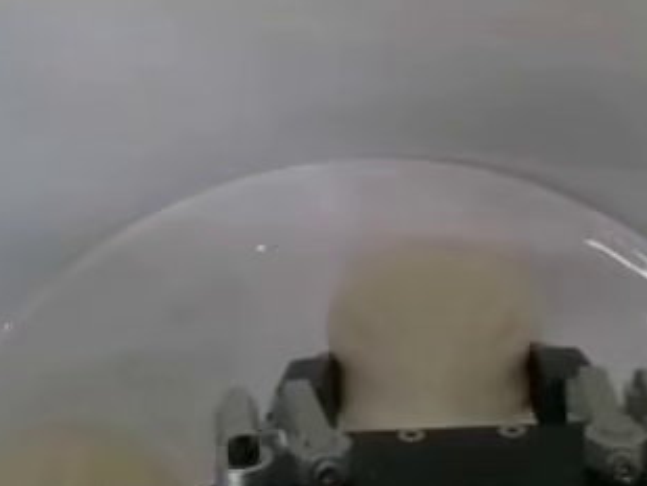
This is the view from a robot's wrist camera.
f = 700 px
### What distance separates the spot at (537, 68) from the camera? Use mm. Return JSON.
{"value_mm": 257}

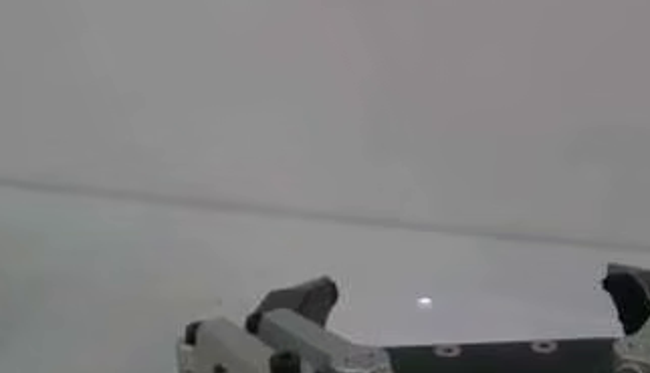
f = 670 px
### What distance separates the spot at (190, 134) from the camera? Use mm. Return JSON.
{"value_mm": 592}

